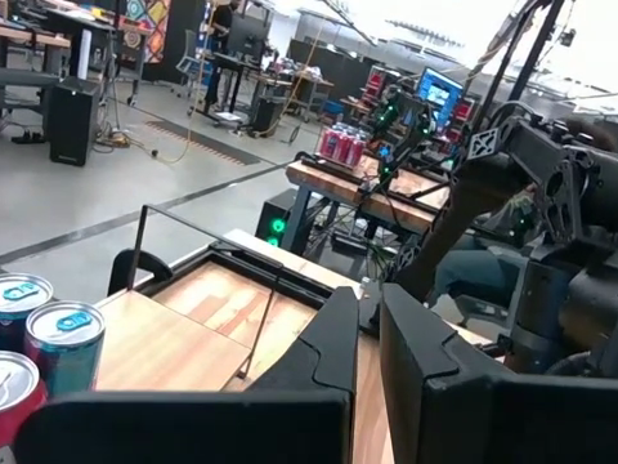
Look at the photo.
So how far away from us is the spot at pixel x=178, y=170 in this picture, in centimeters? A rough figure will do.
418 centimeters

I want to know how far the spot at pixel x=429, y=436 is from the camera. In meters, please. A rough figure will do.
0.06 meters

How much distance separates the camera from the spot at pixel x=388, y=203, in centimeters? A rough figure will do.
181 centimeters

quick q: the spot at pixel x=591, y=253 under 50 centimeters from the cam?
Yes

